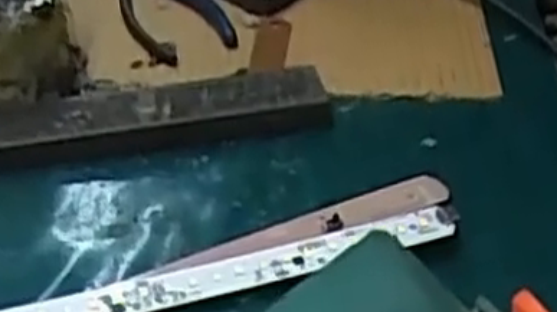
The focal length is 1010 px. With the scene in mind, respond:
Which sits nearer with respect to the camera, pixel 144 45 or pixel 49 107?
pixel 49 107

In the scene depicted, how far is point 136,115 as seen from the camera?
48.0 cm

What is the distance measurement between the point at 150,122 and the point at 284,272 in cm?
11.2

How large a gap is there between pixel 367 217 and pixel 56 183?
0.147 meters

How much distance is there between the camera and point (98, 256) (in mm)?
428

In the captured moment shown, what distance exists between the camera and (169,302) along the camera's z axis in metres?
0.398

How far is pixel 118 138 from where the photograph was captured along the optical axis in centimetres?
47.6

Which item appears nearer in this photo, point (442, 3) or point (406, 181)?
point (406, 181)

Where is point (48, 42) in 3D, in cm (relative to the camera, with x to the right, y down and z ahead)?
(-11.2, -5.6, 48.7)

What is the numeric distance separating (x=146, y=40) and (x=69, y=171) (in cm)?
10.8

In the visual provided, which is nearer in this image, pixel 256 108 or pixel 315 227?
pixel 315 227

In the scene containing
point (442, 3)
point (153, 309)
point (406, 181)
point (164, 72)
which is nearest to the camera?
point (153, 309)

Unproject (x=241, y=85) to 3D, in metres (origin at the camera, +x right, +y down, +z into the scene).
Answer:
(-0.018, -0.034, 0.494)

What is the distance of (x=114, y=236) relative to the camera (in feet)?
1.443

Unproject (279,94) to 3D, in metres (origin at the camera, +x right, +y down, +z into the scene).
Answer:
(0.001, -0.030, 0.492)

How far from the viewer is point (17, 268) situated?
0.422 meters

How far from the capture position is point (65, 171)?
0.476m

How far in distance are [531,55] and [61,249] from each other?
0.913 feet

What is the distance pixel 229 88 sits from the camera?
1.625 ft

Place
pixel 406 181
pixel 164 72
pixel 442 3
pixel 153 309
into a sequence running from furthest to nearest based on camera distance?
1. pixel 442 3
2. pixel 164 72
3. pixel 406 181
4. pixel 153 309

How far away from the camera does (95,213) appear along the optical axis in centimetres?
44.9

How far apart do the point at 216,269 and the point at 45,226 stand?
0.085 meters

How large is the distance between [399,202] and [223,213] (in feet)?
0.254
